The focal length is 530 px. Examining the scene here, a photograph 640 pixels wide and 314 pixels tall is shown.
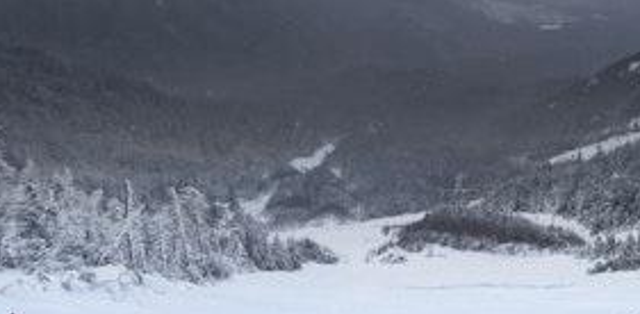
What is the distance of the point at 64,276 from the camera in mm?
23926

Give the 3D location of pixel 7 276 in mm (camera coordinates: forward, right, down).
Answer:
(23220, -11863, 4826)

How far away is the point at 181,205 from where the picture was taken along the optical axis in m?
49.9

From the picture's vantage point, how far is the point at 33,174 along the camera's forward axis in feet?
125

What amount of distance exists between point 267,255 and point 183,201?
541 inches

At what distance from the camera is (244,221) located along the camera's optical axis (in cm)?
7669

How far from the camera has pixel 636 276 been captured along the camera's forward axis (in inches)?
1461

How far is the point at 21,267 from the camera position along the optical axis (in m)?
27.2

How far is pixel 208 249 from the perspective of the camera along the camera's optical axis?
156 feet

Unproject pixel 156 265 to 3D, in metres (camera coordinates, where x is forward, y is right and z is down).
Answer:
(39.55, -10.97, 7.77)

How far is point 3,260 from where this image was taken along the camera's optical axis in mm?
28089

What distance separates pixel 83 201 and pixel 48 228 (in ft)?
33.8

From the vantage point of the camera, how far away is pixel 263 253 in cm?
6255

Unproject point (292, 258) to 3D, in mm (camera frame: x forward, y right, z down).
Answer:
(66224, -2697, 12687)
